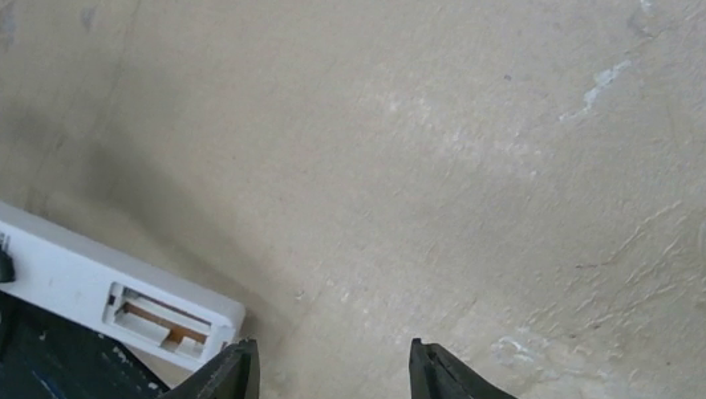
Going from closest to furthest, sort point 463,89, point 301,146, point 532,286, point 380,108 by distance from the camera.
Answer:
point 532,286 → point 463,89 → point 380,108 → point 301,146

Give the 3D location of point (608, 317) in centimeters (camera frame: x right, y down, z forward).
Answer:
(9.3, 4.3, 20.8)

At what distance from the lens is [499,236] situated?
9.13 inches

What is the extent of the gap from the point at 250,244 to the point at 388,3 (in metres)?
0.138

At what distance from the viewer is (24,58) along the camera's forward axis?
1.428 ft

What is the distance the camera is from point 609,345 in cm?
20.7

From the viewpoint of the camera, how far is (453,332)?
0.786 ft

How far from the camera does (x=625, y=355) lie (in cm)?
20.4

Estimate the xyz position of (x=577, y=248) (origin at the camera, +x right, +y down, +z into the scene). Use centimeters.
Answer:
(8.4, 1.8, 21.6)

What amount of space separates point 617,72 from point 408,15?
0.305ft

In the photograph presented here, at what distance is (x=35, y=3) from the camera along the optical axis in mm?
430

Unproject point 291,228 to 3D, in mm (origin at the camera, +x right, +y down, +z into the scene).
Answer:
(-31, 15, 289)

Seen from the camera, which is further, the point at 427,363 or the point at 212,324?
the point at 212,324

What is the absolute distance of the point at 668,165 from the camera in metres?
0.201

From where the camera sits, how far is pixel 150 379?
34.0cm

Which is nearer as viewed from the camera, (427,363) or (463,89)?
(427,363)

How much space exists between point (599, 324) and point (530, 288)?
0.028 m

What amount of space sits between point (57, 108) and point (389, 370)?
308 mm

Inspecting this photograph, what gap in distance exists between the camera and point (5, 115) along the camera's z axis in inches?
17.61

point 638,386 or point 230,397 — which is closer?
point 230,397

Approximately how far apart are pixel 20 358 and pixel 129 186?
0.169m

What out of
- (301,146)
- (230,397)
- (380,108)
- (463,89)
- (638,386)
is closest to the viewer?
(230,397)

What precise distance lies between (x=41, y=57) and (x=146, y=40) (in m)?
0.120
